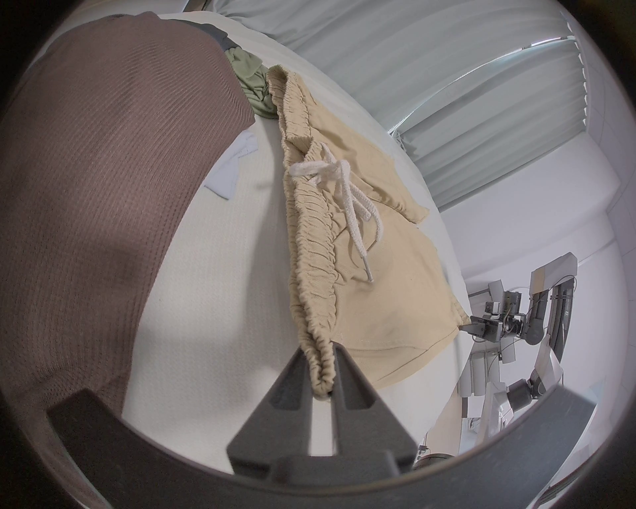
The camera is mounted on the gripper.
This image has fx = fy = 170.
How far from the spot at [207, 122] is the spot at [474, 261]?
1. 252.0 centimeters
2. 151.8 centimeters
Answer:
1
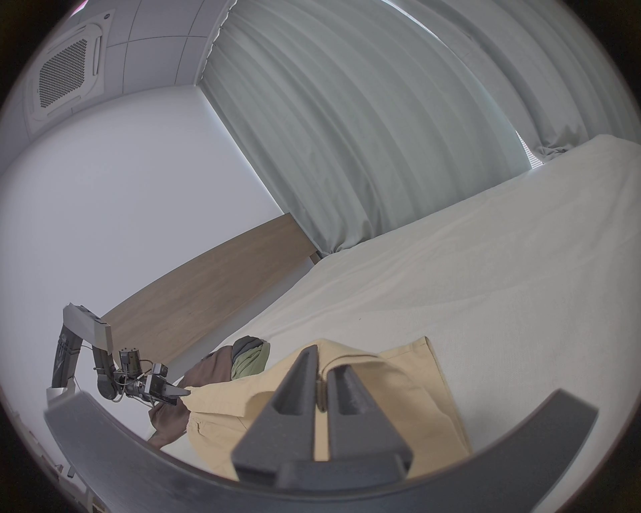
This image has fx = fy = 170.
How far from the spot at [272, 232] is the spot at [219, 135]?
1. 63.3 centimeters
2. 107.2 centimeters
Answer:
2
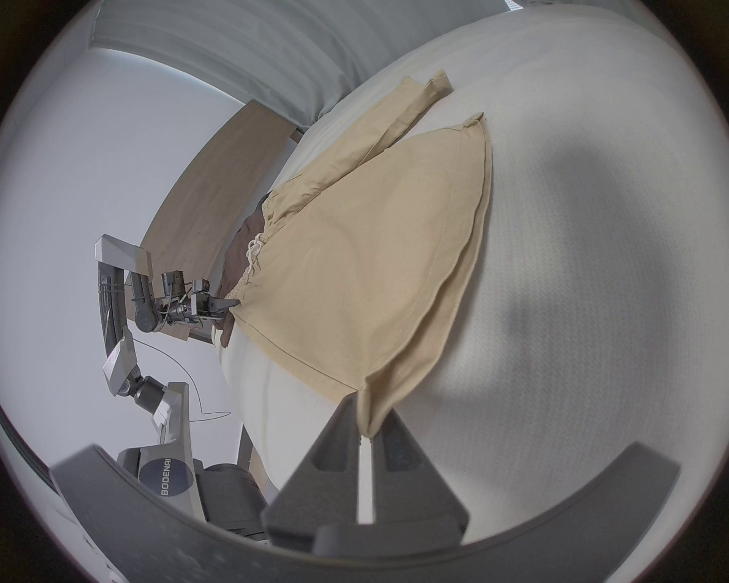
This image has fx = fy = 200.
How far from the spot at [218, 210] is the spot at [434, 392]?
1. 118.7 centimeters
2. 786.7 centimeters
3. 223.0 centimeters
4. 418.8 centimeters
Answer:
1
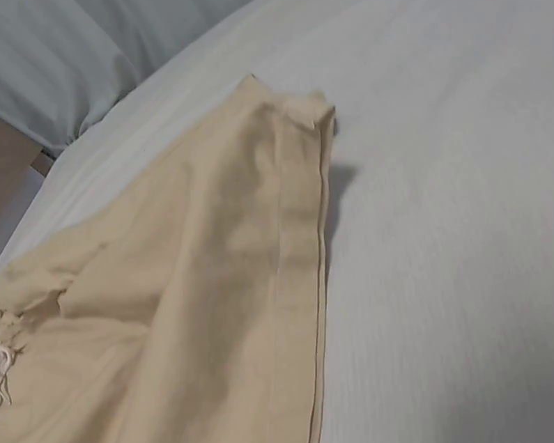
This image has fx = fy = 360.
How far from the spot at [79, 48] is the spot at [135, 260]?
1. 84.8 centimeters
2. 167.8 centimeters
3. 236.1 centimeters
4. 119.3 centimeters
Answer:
4
